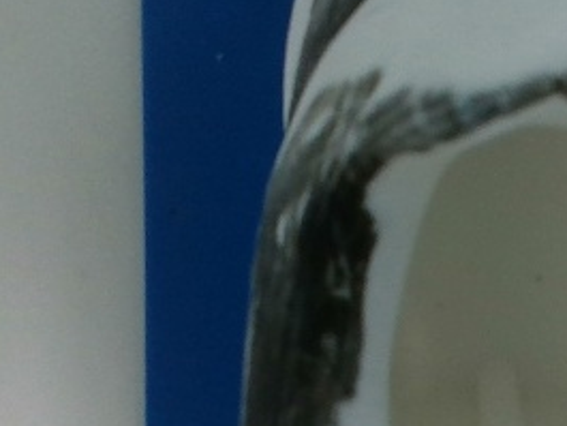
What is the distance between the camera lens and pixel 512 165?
3.03 inches

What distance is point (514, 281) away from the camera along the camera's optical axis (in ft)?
0.261

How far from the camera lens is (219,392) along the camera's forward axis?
15.5cm

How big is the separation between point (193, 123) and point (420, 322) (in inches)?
2.56

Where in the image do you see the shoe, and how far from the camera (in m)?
[506,65], 0.076 m

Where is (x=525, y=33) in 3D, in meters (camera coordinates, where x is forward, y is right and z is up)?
(0.078, 0.020, 0.015)

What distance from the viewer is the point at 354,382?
7.8cm

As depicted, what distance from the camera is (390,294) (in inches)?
3.09

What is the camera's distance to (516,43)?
77 mm

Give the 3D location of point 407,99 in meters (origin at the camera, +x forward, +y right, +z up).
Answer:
(0.077, 0.010, 0.009)

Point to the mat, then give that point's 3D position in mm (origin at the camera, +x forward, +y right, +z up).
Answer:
(221,172), at (140, -9, 6)

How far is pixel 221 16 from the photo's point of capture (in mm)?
130

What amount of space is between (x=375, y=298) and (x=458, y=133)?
15mm

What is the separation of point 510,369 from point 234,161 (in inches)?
2.61

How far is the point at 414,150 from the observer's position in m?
0.076
